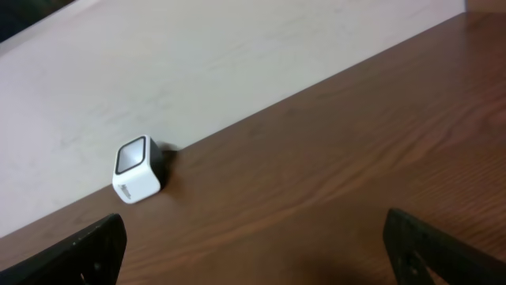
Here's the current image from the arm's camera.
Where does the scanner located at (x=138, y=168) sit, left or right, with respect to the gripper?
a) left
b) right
a
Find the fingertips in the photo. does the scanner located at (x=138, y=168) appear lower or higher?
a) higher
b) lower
a
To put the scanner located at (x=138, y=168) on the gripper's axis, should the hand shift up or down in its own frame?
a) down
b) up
a
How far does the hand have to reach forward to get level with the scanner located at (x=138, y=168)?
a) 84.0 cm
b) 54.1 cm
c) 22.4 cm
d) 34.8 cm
d
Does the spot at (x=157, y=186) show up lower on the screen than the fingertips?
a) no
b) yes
a
